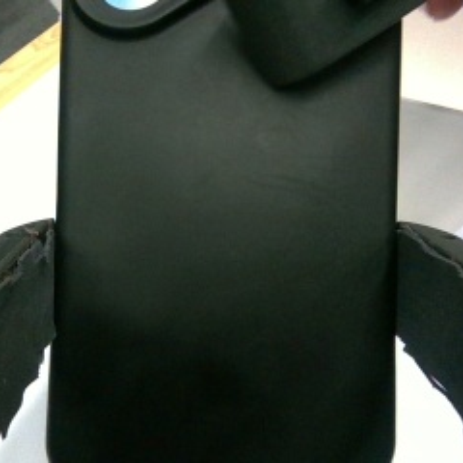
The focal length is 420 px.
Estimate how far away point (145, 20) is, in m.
0.087
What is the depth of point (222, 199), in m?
0.084
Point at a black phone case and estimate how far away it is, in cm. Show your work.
Pixel: (220, 361)
Endpoints: (56, 231), (392, 236)
Size in pixels = √((392 − 56)² + (236 − 231)²) = 336 px
Real size ≈ 6.8 cm
Distance from the camera = focal length × real size ÷ size in pixels = 420 × 6.8 ÷ 336 = 8.5 cm
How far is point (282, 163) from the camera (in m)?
0.085
